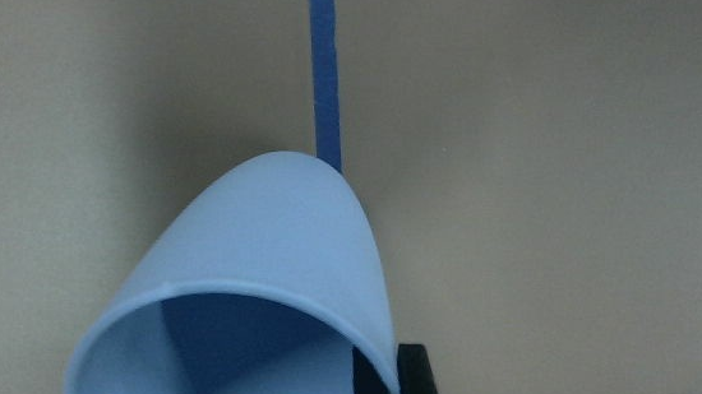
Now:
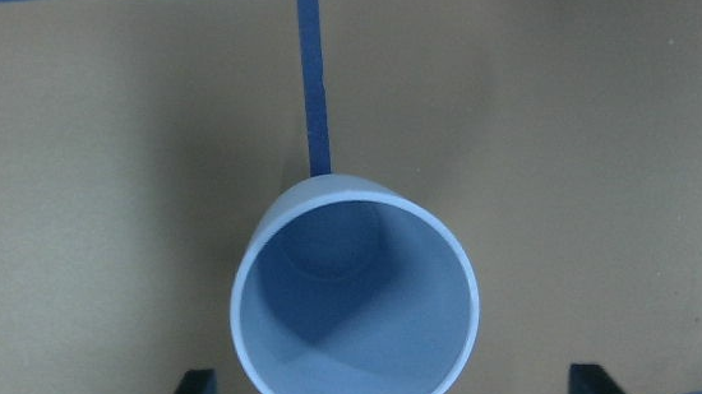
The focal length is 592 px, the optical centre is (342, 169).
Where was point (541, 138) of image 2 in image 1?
[591, 119]
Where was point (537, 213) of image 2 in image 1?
[582, 208]
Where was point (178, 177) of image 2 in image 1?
[160, 152]
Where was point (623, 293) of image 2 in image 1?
[676, 304]
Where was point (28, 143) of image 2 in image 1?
out of view
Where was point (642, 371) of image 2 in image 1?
[691, 392]
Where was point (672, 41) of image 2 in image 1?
out of view
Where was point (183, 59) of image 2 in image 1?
[168, 11]
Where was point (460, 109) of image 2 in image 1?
[496, 81]
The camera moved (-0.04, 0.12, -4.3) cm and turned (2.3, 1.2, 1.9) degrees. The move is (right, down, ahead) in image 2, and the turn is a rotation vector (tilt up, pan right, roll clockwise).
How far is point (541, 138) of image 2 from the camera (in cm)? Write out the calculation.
Match in image 1: (591, 119)
Lens distortion: small
With the camera's turn undone = (591, 119) rotated by (-2.3, -1.2, -1.9) degrees = (574, 135)
Parallax in x = 574 − 541 = 33 px
Pixels from centre = 574 − 342 = 232 px
Depth = (focal length × move right − pixels from centre × move ahead) / parallax = (592 × (-0.04) − 232 × (-4.3)) / 33 = (-23.68 − (-997.6)) / 33 = 973.92 / 33 = 29.5 cm
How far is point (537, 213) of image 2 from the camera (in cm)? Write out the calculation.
Match in image 1: (582, 208)
Lens distortion: small
With the camera's turn undone = (582, 208) rotated by (-2.3, -1.2, -1.9) degrees = (570, 224)
Parallax in x = 570 − 537 = 33 px
Pixels from centre = 570 − 342 = 228 px
Depth = (focal length × move right − pixels from centre × move ahead) / parallax = (592 × (-0.04) − 228 × (-4.3)) / 33 = (-23.68 − (-980.4)) / 33 = 956.72 / 33 = 29.0 cm
